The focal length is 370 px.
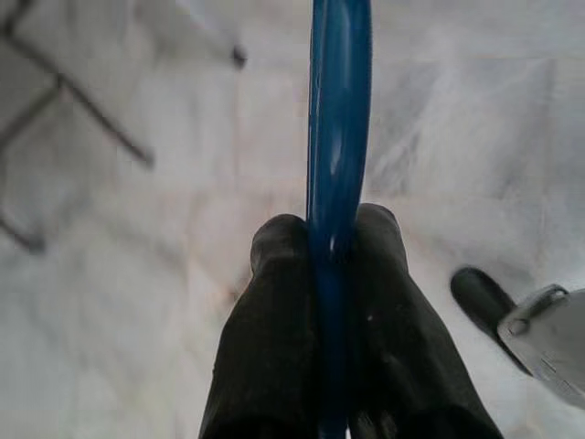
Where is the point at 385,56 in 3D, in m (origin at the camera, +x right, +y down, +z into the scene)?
(0.169, -0.300, 0.676)

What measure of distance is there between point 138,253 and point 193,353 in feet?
0.85

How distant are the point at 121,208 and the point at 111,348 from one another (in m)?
0.34

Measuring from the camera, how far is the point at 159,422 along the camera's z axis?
0.84 metres

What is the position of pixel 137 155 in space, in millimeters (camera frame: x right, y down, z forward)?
(-366, -151, 868)

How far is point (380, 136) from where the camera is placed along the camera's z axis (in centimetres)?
68.0

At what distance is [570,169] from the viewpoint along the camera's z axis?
586 mm

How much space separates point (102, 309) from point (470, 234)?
0.83 metres

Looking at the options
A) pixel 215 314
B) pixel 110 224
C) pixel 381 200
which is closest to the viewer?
pixel 381 200

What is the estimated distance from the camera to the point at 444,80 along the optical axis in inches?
25.19

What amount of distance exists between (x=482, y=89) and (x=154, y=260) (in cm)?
73.9

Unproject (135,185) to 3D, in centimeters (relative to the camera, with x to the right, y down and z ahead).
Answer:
(-36.9, -8.2, 86.7)

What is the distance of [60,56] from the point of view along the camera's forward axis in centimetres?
96.7

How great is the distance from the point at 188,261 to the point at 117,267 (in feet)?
0.67

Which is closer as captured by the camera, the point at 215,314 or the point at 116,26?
the point at 215,314

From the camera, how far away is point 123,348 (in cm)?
87.0

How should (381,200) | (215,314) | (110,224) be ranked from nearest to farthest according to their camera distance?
(381,200), (215,314), (110,224)

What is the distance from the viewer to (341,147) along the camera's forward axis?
7.0 cm

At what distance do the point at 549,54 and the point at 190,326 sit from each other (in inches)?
32.97

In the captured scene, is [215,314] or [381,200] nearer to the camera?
[381,200]

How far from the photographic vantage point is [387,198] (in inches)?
26.62

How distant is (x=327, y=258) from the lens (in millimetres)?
76

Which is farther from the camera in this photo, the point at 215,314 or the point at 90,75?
the point at 90,75
